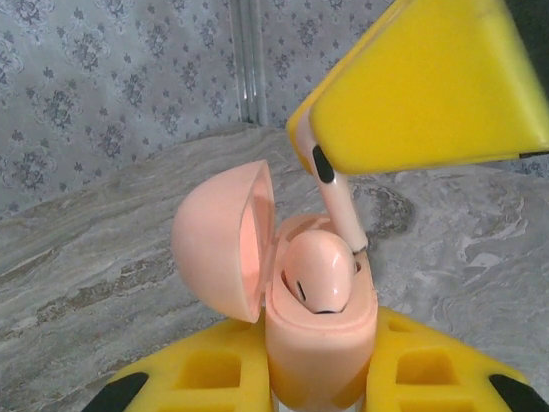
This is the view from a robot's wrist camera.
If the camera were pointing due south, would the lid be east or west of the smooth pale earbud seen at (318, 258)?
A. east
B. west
A

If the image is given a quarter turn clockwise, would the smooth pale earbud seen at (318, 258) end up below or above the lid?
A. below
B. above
A

